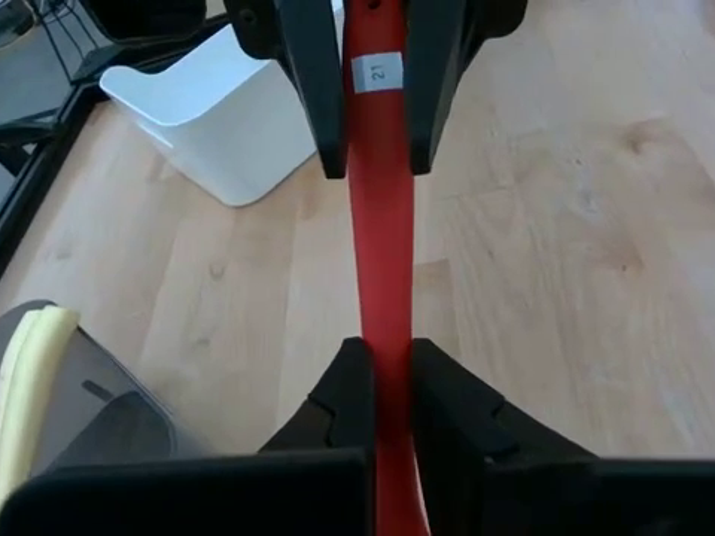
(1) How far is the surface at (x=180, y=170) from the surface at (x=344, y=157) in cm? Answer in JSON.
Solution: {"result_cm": 32.2}
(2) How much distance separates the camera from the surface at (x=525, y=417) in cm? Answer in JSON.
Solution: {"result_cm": 7.0}
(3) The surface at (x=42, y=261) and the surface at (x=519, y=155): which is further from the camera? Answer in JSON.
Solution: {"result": "surface at (x=42, y=261)"}
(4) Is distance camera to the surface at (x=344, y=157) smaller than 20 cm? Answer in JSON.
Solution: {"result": true}
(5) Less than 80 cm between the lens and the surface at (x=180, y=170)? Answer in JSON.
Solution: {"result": true}
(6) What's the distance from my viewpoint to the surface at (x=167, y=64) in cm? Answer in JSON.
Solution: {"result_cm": 48.7}
